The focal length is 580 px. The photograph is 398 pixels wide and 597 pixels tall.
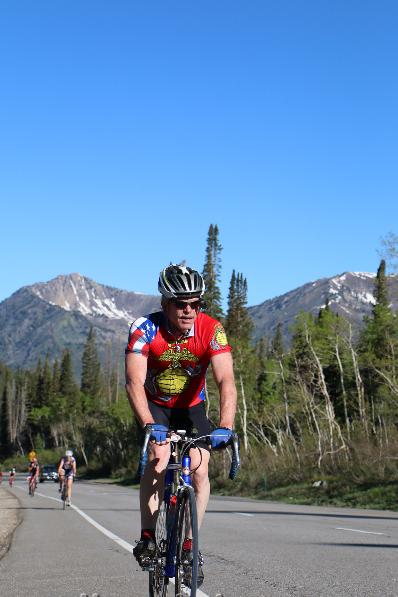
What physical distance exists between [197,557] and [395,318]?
151 ft

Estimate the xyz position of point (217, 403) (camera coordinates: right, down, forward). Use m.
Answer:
(1.89, 10.81, 59.95)

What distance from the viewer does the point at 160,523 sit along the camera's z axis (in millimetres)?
4466

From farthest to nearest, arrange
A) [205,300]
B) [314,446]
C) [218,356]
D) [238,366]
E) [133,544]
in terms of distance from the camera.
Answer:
[205,300] > [238,366] > [314,446] > [133,544] > [218,356]

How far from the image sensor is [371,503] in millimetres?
21599

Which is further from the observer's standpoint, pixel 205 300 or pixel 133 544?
pixel 205 300

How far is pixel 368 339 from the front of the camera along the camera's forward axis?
54.1m

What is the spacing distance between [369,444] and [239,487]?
38.0 ft

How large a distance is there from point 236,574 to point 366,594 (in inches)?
61.9

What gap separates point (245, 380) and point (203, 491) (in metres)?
56.0

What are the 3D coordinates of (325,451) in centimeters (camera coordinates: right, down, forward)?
(748, 906, 3459)

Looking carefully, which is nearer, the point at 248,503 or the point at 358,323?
the point at 248,503

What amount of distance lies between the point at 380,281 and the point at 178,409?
4937 centimetres

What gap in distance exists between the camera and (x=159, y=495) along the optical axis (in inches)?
175

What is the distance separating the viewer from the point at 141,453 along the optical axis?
3.96m

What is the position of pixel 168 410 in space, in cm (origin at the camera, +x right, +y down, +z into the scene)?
(-25, 92, 478)

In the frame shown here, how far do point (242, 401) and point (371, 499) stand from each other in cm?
3580

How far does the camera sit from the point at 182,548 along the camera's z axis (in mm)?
3982

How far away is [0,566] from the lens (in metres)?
7.31

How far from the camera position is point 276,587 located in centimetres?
535

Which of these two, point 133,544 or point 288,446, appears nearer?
point 133,544

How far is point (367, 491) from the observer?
23.2 m

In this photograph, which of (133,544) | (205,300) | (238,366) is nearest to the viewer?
(133,544)
